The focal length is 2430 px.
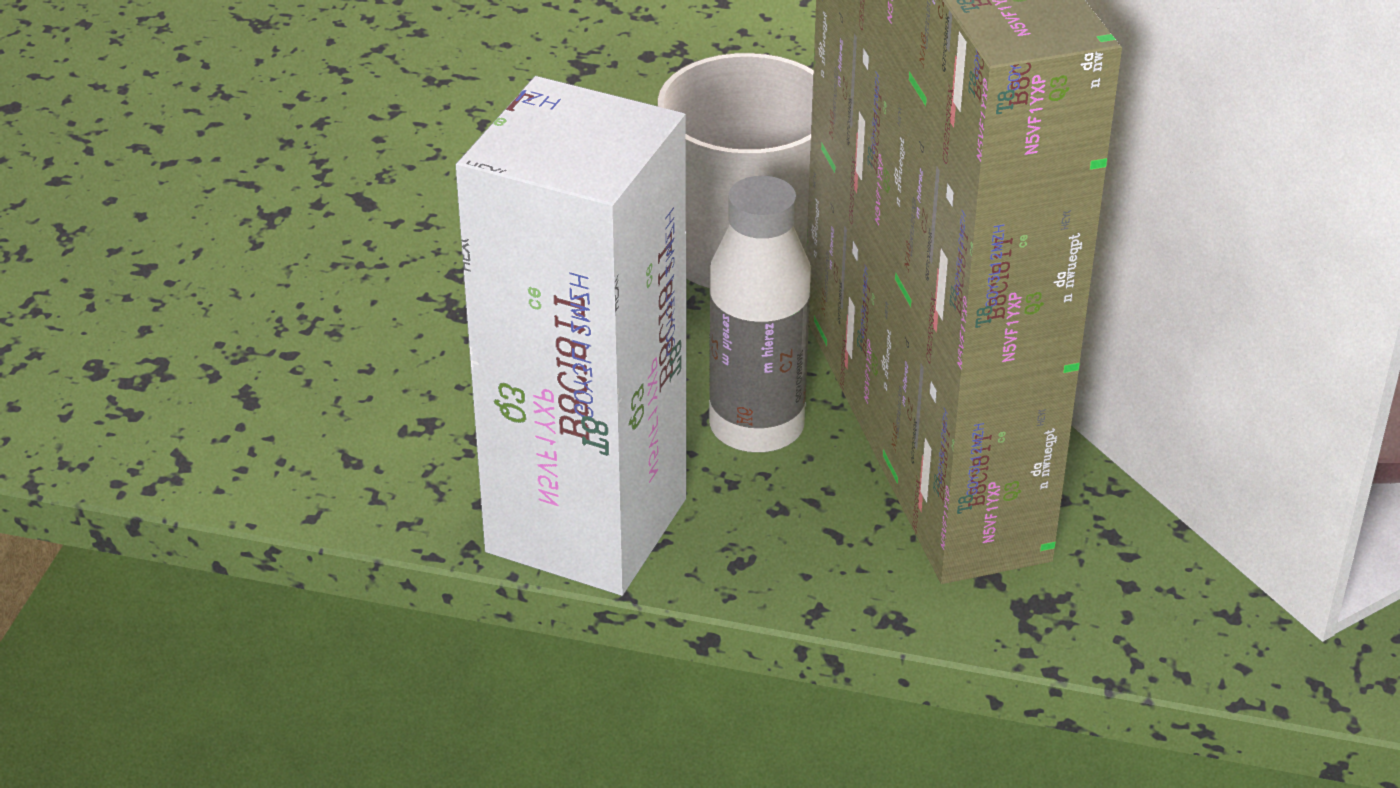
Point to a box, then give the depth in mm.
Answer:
(577, 328), 991 mm

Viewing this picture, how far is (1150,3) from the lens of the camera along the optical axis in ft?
3.299

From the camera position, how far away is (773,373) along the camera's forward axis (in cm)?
112.4

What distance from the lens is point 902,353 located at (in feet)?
3.546

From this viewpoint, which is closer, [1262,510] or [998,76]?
[998,76]

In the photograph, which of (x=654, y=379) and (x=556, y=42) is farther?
(x=556, y=42)

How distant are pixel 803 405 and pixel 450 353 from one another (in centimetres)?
18.3

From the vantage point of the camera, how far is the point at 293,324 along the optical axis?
122.7cm

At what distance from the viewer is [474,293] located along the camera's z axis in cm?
100.3

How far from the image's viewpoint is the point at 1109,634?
1.065 meters

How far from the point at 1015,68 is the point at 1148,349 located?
0.223 m

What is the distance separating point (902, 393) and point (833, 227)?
10.3cm

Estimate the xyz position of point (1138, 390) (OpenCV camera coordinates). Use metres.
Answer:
(0.200, -0.002, 1.112)

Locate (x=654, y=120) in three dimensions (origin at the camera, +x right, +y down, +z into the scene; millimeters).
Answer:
(-18, -111, 986)

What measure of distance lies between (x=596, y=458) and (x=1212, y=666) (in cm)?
28.1

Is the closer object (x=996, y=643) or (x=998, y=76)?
(x=998, y=76)

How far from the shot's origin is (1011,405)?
1.027m

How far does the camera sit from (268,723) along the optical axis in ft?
6.623
